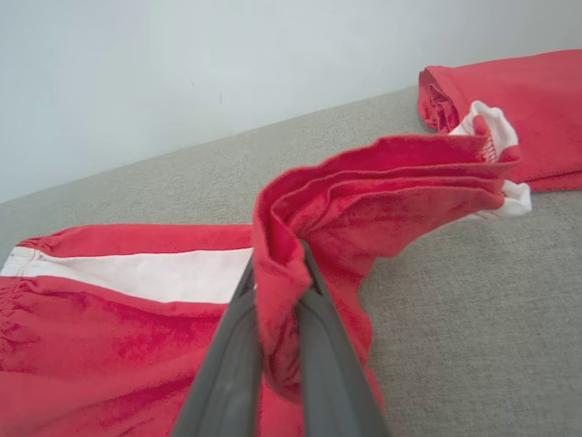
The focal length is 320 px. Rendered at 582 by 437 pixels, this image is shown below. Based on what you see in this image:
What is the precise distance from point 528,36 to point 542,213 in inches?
15.90

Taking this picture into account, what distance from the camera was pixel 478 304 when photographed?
0.161 m

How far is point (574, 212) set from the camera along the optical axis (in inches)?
7.14

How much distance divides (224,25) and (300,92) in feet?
0.471

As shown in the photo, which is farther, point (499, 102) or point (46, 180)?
point (46, 180)

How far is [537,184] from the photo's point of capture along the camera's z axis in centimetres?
19.2

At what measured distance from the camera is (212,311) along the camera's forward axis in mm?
179

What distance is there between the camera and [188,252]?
0.211 metres

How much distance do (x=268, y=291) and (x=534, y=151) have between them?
0.203 metres

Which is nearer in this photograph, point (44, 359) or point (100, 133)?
point (44, 359)

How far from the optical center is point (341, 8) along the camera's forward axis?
443 mm

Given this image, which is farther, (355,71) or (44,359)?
(355,71)

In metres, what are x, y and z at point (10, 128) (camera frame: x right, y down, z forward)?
(-0.533, -0.172, 0.588)

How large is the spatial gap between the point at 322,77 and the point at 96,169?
47.8 cm

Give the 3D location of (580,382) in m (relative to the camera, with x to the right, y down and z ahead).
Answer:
(0.126, 0.071, 0.126)

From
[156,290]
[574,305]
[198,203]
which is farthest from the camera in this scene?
[198,203]

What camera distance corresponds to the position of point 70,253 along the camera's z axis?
0.209 metres

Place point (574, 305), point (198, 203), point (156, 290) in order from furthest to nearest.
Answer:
point (198, 203)
point (156, 290)
point (574, 305)

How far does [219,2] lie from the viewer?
1.468ft

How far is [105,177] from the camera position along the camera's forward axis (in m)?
0.427

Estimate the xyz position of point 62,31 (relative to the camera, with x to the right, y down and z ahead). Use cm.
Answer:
(-34.7, -28.4, 47.9)

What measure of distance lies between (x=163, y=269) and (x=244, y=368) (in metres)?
0.158

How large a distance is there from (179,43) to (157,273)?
0.417 meters
